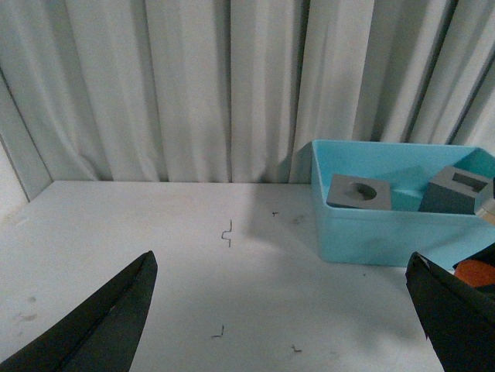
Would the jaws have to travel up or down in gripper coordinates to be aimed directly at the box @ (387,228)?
In gripper coordinates, pointing straight at the box @ (387,228) requires the gripper to move down.
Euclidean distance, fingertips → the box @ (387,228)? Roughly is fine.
My estimate: 36 centimeters.
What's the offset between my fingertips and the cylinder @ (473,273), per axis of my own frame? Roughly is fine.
Travel 23 centimeters right, 17 centimeters down and 16 centimeters forward.
